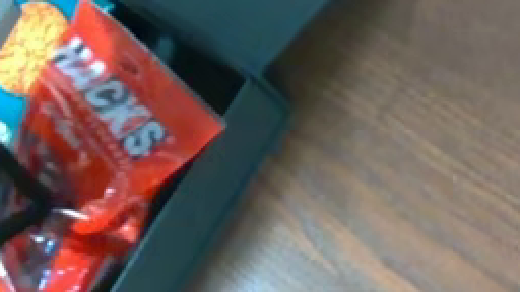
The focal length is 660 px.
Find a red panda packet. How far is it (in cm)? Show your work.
Position in the image: (118, 124)
Endpoints: (17, 147), (139, 234)
Apparent span = √((139 − 17)² + (234 − 147)²) = 150 px
Real span ≈ 8.0 cm
Depth = focal length × real span ÷ apparent span = 660 × 8.0 ÷ 150 = 35.2 cm
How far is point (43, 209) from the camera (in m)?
0.328
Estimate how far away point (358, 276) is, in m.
0.357
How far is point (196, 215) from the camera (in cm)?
35.0
